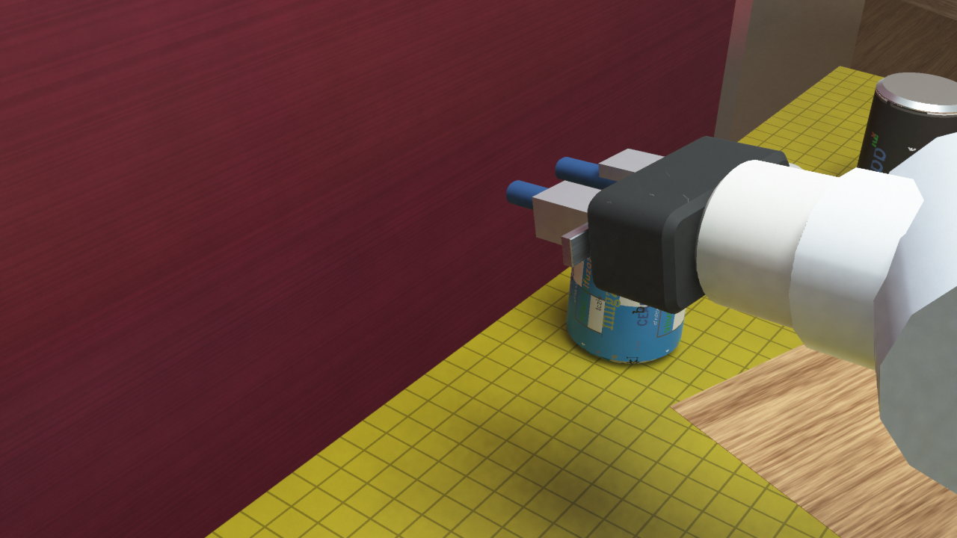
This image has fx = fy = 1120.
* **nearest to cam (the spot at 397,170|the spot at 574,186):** the spot at 574,186
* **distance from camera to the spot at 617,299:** 70 cm
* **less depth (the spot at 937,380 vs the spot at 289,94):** the spot at 937,380
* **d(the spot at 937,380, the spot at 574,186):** 21 cm
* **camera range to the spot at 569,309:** 75 cm
